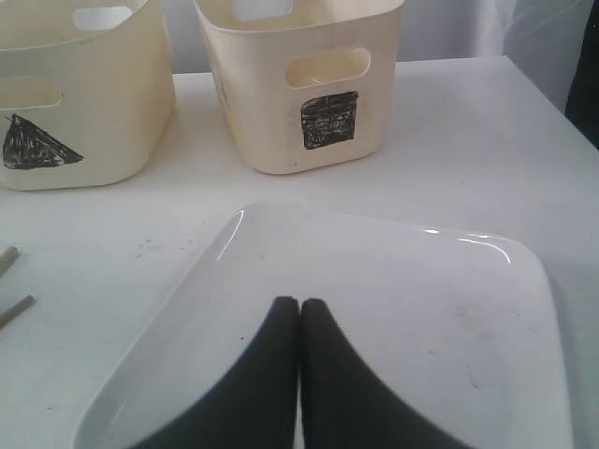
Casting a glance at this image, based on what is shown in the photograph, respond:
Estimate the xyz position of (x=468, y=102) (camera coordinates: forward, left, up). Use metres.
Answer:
(0.598, -0.219, 0.130)

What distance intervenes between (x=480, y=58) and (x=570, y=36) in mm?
163

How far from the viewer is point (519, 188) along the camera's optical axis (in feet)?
1.46

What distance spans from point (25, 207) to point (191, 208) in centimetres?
17.8

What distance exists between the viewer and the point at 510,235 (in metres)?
0.39

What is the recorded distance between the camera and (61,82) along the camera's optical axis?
16.06 inches

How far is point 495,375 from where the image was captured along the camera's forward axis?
0.29 metres

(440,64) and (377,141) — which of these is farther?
(440,64)

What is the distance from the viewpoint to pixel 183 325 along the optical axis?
13.48 inches

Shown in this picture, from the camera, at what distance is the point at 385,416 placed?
6.7cm

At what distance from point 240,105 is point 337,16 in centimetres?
21.2

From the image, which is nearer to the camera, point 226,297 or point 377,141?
point 226,297

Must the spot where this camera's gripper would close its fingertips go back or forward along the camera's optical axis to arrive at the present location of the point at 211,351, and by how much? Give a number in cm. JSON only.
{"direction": "forward", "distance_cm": 20.4}

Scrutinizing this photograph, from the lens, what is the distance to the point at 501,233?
396 millimetres

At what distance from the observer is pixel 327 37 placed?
38.1 centimetres

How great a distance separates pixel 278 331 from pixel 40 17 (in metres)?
0.64

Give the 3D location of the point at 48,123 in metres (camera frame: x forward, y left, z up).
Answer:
(0.440, 0.236, 0.076)

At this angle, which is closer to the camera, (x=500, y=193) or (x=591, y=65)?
(x=500, y=193)

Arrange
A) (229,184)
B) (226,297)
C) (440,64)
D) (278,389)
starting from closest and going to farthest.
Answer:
(278,389) < (226,297) < (229,184) < (440,64)

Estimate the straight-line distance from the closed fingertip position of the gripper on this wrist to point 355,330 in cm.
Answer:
21.9

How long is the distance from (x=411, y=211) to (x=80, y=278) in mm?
297

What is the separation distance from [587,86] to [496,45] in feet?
0.58

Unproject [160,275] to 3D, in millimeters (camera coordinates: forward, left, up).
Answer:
(389, 116, -61)

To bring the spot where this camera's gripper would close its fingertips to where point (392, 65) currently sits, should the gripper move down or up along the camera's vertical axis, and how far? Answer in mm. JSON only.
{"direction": "up", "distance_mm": 161}

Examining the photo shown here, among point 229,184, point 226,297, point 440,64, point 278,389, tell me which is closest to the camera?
point 278,389

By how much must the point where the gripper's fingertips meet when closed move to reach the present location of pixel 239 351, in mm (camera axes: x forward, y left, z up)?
(202, 41, -71)

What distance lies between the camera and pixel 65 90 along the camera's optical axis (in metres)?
0.41
